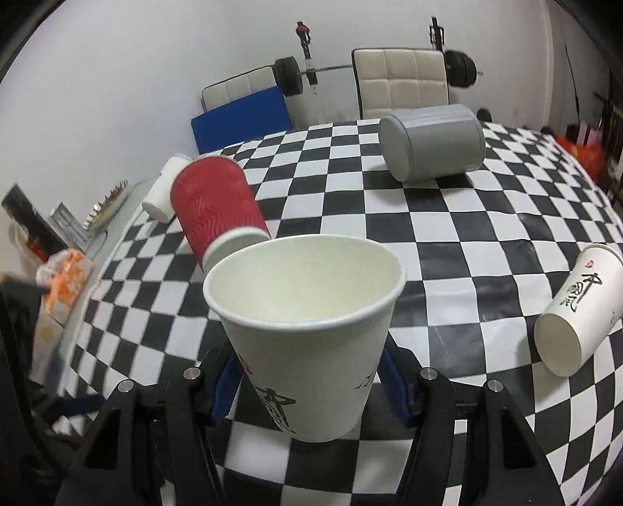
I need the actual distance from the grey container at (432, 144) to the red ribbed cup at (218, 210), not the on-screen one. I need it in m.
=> 0.204 meters
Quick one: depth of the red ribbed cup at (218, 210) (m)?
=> 0.175 meters
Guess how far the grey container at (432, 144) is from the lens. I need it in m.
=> 0.189 meters
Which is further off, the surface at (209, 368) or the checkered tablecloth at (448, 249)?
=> The checkered tablecloth at (448, 249)
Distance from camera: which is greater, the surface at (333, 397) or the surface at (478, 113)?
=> The surface at (478, 113)
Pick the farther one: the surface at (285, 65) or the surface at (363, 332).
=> The surface at (285, 65)
